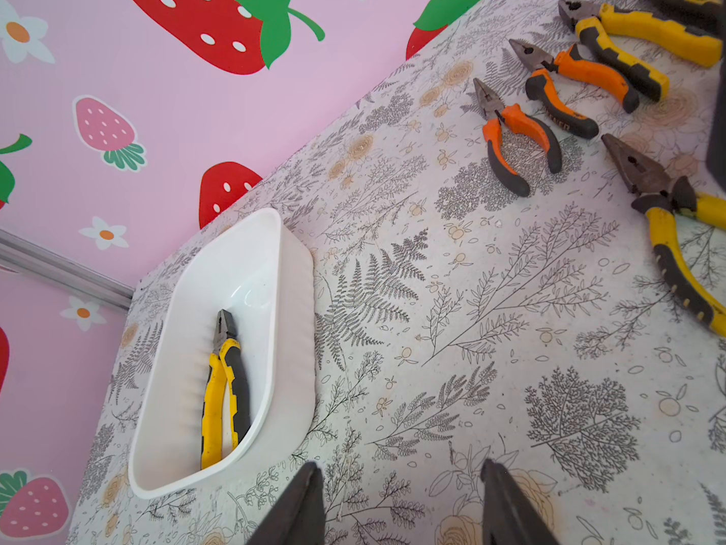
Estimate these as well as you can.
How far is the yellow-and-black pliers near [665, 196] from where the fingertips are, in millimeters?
about 225 mm

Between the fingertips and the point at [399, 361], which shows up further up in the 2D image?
the point at [399, 361]

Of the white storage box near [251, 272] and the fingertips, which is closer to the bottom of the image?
the fingertips

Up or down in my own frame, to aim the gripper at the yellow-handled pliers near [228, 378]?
down

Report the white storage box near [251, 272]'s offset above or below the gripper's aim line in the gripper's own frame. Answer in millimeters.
down by 90 mm

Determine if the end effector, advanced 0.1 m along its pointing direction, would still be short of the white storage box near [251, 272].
yep

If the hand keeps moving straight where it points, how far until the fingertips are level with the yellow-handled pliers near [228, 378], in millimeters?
about 196 mm

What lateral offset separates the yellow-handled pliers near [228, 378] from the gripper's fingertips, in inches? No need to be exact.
left by 7 in

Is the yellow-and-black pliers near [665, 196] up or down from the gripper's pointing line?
up

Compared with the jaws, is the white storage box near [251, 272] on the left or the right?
left

